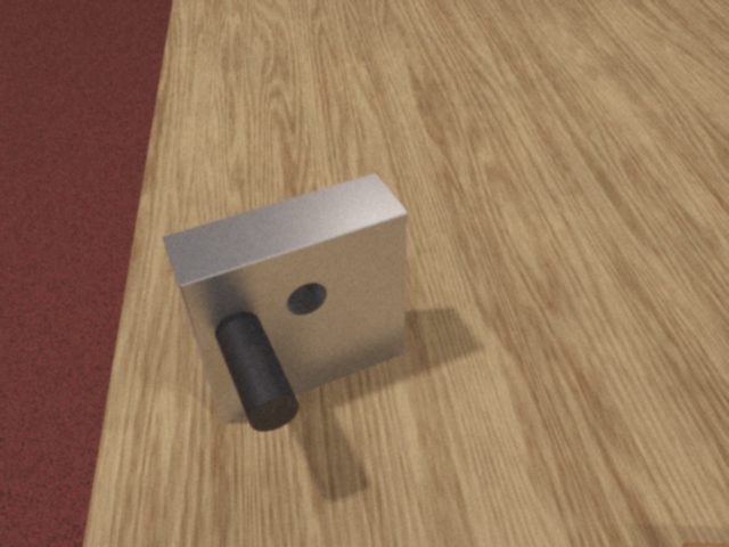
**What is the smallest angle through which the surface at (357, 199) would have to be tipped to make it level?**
Approximately 0 deg.

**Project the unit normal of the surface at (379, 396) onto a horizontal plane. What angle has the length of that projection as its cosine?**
Approximately 90 deg.

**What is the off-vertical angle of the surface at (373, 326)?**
Approximately 0 deg.

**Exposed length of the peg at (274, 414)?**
Approximately 4.0 cm.

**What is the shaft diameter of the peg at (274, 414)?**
Approximately 1.7 cm.

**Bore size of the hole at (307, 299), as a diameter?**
Approximately 1.6 cm.

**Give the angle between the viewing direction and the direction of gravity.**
Approximately 46 deg.

